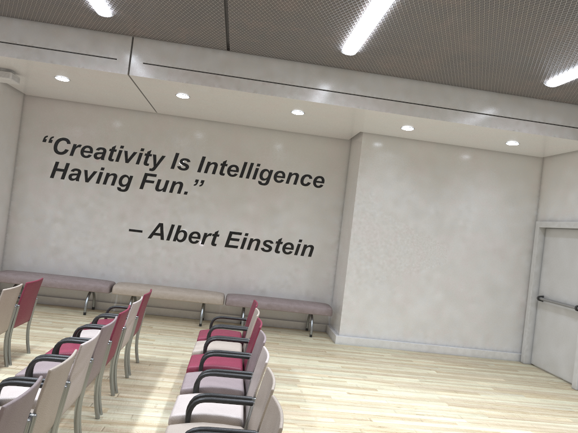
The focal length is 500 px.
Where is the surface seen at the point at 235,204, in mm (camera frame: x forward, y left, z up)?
(8915, 960, 214)

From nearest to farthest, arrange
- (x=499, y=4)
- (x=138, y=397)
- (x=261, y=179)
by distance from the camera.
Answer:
(x=499, y=4) < (x=138, y=397) < (x=261, y=179)

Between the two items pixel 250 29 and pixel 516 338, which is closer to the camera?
pixel 250 29

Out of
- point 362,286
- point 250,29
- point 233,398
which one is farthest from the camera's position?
point 362,286

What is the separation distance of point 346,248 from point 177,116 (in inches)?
148

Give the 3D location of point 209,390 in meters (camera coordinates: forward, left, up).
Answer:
(3.93, 0.63, -1.37)

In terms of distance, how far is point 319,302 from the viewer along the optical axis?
9070 mm

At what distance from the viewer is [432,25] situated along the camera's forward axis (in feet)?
16.5

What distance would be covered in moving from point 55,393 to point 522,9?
476 cm

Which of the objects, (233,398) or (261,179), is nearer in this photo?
(233,398)

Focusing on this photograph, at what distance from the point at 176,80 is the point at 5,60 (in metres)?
2.21

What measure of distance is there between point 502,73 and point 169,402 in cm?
534

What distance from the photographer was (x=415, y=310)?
330 inches

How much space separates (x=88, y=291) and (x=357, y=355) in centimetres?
440

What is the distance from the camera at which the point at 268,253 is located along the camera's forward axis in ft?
29.5

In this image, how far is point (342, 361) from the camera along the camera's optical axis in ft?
23.4

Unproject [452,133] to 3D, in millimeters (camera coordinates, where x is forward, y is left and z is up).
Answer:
(7526, -2457, 1259)

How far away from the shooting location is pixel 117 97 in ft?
25.8

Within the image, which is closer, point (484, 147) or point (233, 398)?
point (233, 398)

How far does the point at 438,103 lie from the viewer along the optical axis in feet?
22.4

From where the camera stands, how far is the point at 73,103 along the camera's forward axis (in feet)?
28.3

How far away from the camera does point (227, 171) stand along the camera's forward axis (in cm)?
890

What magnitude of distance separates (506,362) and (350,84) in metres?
5.29
